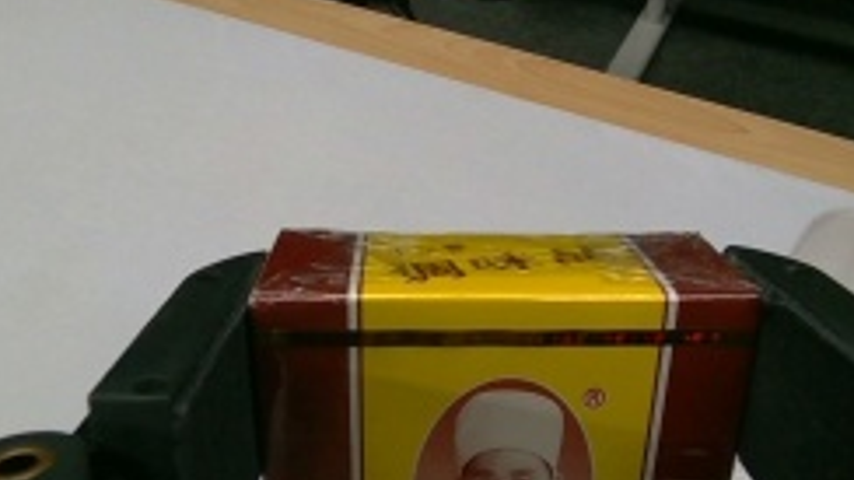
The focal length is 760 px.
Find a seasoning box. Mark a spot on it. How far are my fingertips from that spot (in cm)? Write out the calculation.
Where the fingertips would meet: pixel (492, 292), depth ~ 11.2 cm
Seasoning box: pixel (502, 373), depth ~ 8.5 cm
Ahead = object depth - fingertip depth = 8.5 - 11.2 = -2.7 cm
Right of the fingertips ~ -0.1 cm
Down from the fingertips ~ 0.7 cm
Straight-line distance = sqrt(ahead**2 + right**2 + down**2) = sqrt((-2.7)**2 + (-0.1)**2 + 0.7**2) = 2.8 cm
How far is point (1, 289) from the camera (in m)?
0.30
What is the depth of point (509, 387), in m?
0.09
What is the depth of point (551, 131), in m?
0.39
